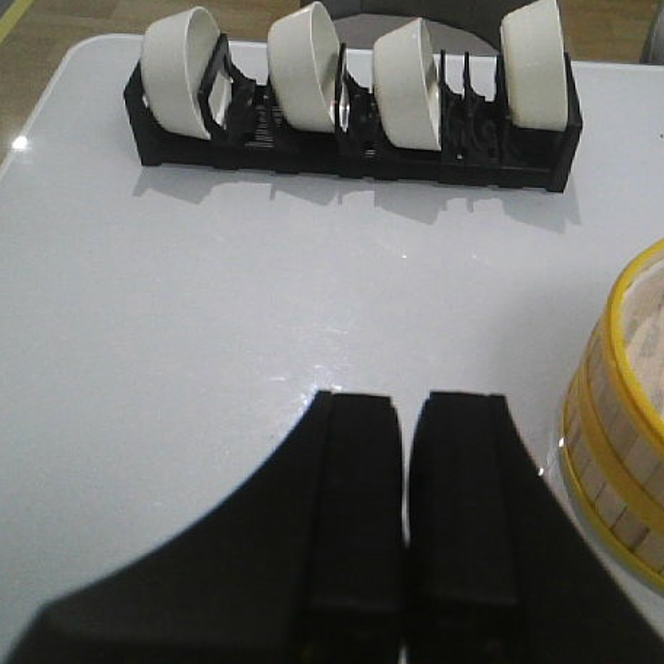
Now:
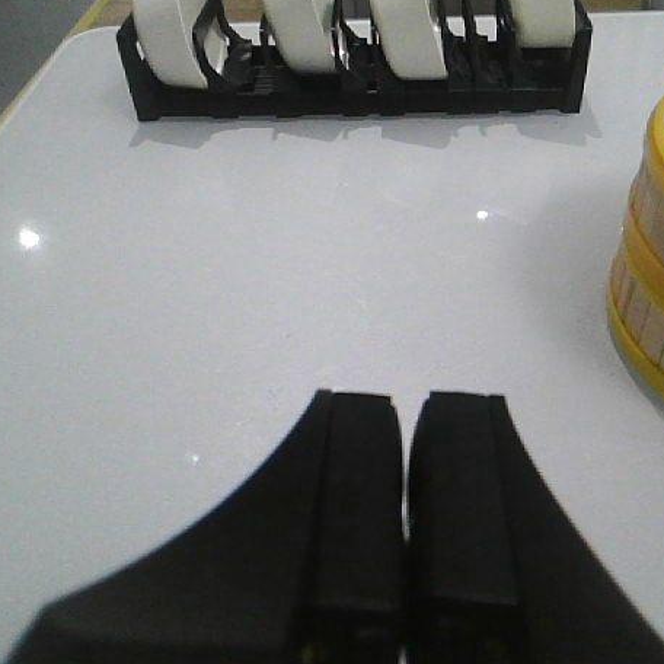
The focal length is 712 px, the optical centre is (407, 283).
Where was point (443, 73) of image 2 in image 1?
[437, 146]
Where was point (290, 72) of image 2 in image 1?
[290, 127]
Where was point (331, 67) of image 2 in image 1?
[329, 129]
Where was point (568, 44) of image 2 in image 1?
[559, 129]
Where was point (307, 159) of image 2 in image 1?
[301, 225]
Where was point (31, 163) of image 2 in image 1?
[37, 208]
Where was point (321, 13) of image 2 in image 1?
[323, 73]
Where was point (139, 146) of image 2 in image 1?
[141, 195]
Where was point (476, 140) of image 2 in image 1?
[463, 215]
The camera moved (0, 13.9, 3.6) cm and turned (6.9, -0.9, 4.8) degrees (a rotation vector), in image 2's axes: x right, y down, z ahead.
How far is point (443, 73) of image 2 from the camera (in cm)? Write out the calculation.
In image 1: (437, 146)
Lens distortion: small
With the camera's turn undone = (437, 146) rotated by (-6.9, 0.9, -4.8) degrees = (440, 231)
Parallax in y = 231 - 73 = 158 px
Pixels from centre = 231 - 283 = -52 px
Depth = (focal length · move down - pixels from centre · move ahead) / parallax = (712 · 13.9 - (-52) · 3.6) / 158 = (9896.8 - (-187.2)) / 158 = 10084 / 158 = 63.8 cm
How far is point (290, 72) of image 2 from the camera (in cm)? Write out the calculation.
In image 1: (290, 127)
Lens distortion: small
With the camera's turn undone = (290, 127) rotated by (-6.9, 0.9, -4.8) degrees = (295, 225)
Parallax in y = 225 - 72 = 153 px
Pixels from centre = 225 - 283 = -58 px
Depth = (focal length · move down - pixels from centre · move ahead) / parallax = (712 · 13.9 - (-58) · 3.6) / 153 = (9896.8 - (-208.8)) / 153 = 10105.6 / 153 = 66.0 cm
